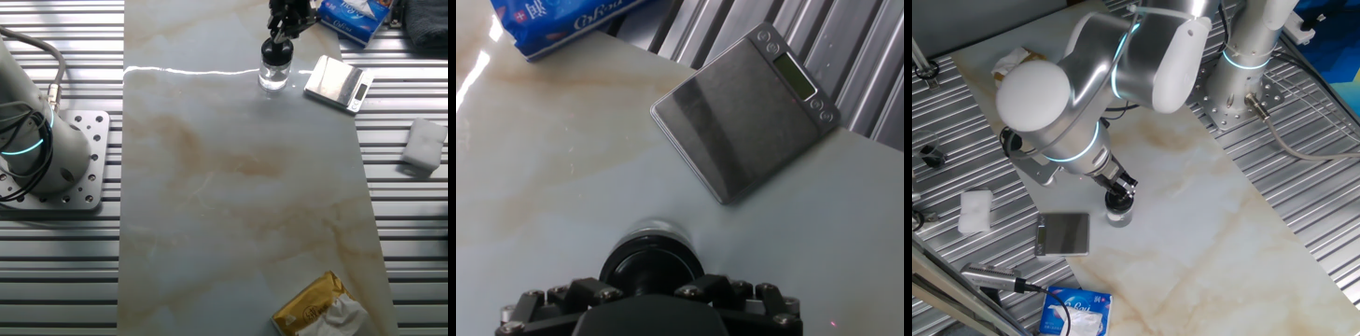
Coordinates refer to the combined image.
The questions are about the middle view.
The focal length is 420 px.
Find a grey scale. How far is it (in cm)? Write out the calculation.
Location: (747, 106)
Edge pixels: (686, 161), (805, 69)
Size in the image = sqrt((805 - 686)**2 + (161 - 69)**2) = 150 px
Real size ~ 12.6 cm
Depth = focal length * real size / size in the image = 420 * 12.6 / 150 = 35.3 cm
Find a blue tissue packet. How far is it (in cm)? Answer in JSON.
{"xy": [565, 21], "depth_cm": 33.4}
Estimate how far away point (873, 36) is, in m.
0.37
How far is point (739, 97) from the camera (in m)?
0.35
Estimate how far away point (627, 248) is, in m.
0.22
